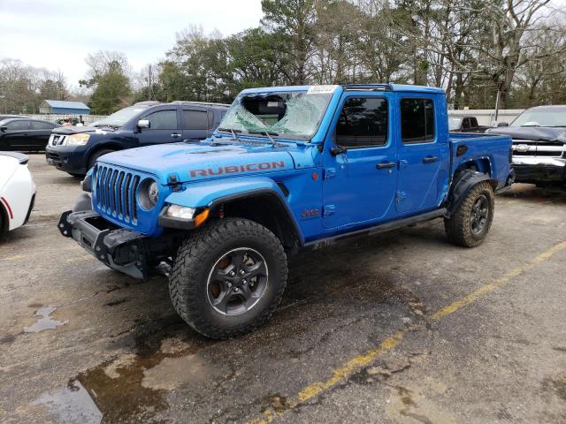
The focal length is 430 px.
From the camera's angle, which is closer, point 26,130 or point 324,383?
point 324,383

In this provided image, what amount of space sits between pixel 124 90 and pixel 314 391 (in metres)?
63.0

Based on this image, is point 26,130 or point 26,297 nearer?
point 26,297

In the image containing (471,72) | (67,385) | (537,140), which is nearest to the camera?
(67,385)

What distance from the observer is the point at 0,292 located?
13.0ft

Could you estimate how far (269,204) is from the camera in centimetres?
333

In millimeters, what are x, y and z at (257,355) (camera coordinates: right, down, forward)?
(-175, 998, 2988)

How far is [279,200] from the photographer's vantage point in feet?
10.7

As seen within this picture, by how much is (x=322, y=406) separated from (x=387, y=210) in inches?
89.0

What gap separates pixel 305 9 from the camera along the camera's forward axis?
103ft

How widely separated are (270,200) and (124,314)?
1.57 meters

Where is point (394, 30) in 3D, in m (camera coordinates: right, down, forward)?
(6.25, -10.16, 24.05)

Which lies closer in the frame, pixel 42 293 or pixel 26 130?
pixel 42 293

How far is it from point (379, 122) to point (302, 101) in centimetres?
77

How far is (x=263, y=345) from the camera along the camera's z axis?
3113mm

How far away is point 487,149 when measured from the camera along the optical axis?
5578mm

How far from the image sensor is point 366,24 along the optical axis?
81.1ft

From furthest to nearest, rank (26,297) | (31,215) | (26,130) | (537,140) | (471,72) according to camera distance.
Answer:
(471,72)
(26,130)
(537,140)
(31,215)
(26,297)

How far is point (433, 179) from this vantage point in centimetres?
474

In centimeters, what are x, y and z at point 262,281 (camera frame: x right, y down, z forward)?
(-16, 53, 329)

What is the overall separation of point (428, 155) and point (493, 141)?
1.67 meters

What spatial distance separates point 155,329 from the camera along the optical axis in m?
3.32

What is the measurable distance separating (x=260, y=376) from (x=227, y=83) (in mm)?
37706
